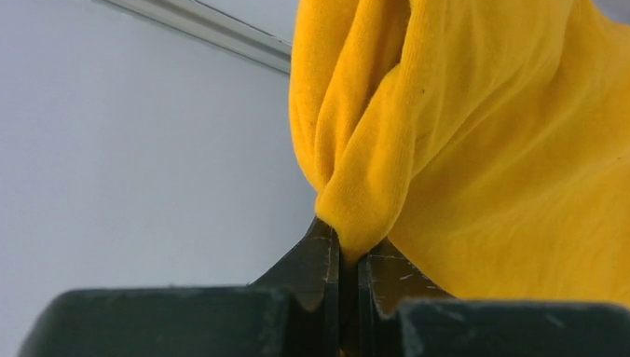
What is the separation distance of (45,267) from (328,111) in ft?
1.21

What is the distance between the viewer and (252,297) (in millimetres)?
35

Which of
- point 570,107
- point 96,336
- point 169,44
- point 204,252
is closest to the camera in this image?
point 96,336

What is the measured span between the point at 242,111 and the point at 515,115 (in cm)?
36.7

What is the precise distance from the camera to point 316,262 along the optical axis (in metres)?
0.09

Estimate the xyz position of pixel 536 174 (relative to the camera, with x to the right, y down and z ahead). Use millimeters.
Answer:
(96, -2, 166)

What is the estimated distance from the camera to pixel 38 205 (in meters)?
0.37

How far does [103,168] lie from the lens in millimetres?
394

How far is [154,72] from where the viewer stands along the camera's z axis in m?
0.41

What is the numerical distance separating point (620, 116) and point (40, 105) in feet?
1.37

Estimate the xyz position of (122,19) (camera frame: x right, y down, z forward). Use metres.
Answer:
(-0.181, -0.151, 0.390)

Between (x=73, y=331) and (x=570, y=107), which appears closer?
(x=73, y=331)

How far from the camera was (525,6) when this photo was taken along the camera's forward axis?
5.31 inches

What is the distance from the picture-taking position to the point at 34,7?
350 millimetres

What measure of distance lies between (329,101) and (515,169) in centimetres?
9.7

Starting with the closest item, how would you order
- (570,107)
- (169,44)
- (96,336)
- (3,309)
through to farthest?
(96,336) → (570,107) → (3,309) → (169,44)

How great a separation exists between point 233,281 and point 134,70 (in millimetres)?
256

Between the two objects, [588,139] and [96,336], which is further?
[588,139]

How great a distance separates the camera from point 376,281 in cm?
8.0

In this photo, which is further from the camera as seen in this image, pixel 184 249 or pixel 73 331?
pixel 184 249

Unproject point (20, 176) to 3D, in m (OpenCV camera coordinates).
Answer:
(-0.245, -0.002, 0.356)

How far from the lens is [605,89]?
0.17 m

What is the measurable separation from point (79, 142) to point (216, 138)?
0.13 metres
